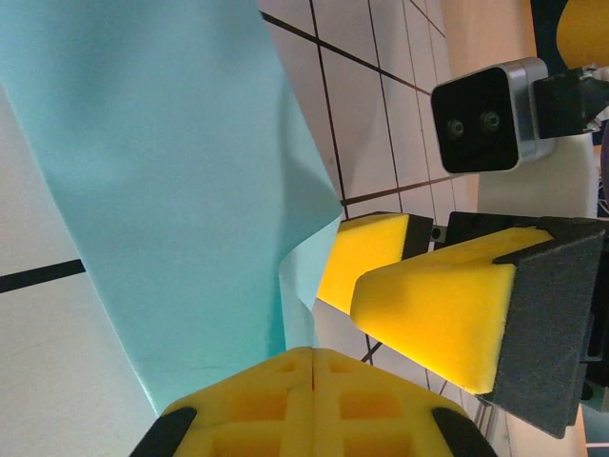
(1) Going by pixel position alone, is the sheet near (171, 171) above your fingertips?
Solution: yes
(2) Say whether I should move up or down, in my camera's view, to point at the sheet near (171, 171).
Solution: up
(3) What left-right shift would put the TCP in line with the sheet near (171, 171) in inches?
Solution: left by 1.9
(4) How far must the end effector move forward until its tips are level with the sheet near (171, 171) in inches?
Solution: 2.3
